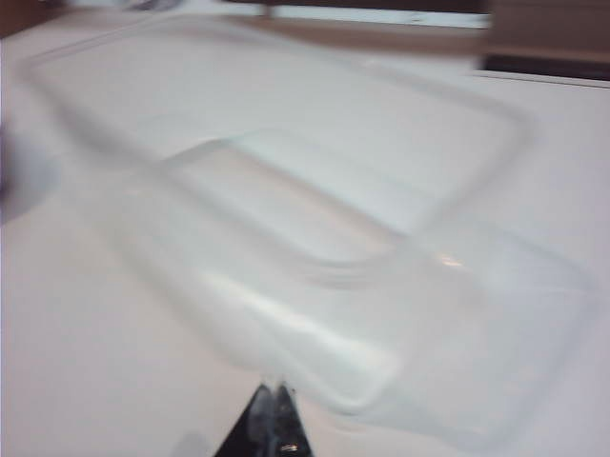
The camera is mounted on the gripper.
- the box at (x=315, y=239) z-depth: 290 millimeters
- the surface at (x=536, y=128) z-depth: 379 millimeters
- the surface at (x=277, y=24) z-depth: 639 millimeters
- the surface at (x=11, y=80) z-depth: 530 millimeters
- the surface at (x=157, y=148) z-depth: 391 millimeters
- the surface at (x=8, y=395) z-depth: 218 millimeters
